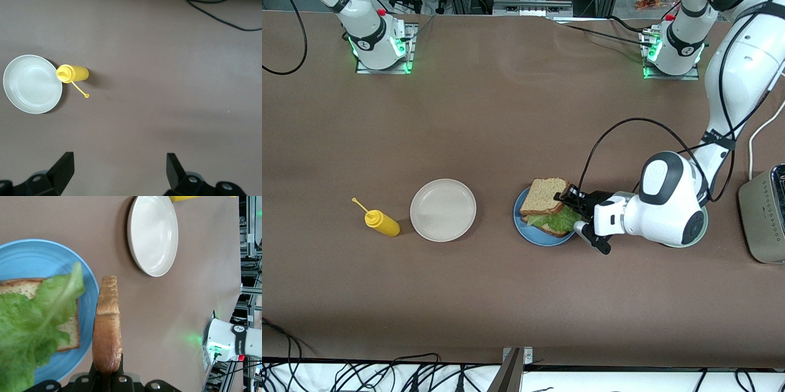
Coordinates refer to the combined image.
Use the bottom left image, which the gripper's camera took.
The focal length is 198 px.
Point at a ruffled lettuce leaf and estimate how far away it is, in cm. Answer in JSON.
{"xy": [2, 343], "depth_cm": 21.4}
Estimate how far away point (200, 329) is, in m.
0.83
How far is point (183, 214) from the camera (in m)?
0.62
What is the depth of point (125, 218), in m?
0.42
